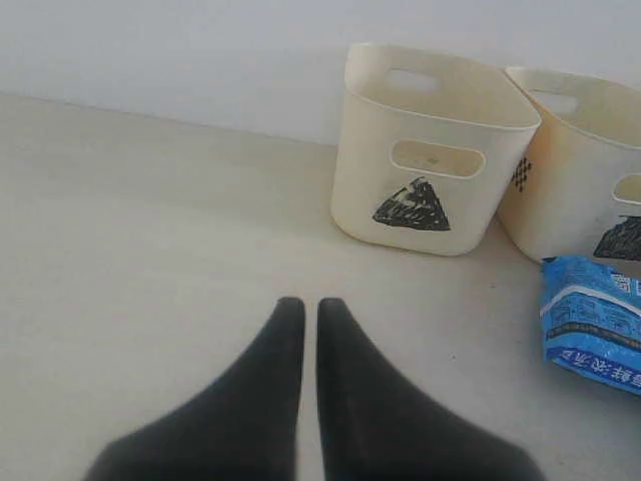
(1) Of the surface at (x=241, y=64) and the surface at (x=415, y=260), which has the smaller depth? Reply in plain English.
Solution: Measured from the camera, the closer of the surface at (x=241, y=64) and the surface at (x=415, y=260) is the surface at (x=415, y=260).
(2) What is the depth separation between the surface at (x=382, y=417) and the surface at (x=360, y=263), the farther of the two? Answer in cm. Reply in plain English.
Solution: The surface at (x=360, y=263) is more remote from the camera than the surface at (x=382, y=417) by 39.8 centimeters.
(3) Pick the nearer of the surface at (x=419, y=133) and the surface at (x=225, y=25). Reply in plain English.
Solution: Comparing the surface at (x=419, y=133) with the surface at (x=225, y=25), the nearer to the camera is the surface at (x=419, y=133).
(4) what is distance between the surface at (x=360, y=263) and the surface at (x=241, y=64)
Answer in cm. Reply in plain English.
Solution: The distance of the surface at (x=360, y=263) from the surface at (x=241, y=64) is about 32.2 centimeters.
(5) How far off is the surface at (x=419, y=20) from whoever took this picture? Answer in cm. Reply in plain English.
Solution: In this image, the depth of the surface at (x=419, y=20) is roughly 59.4 centimeters.
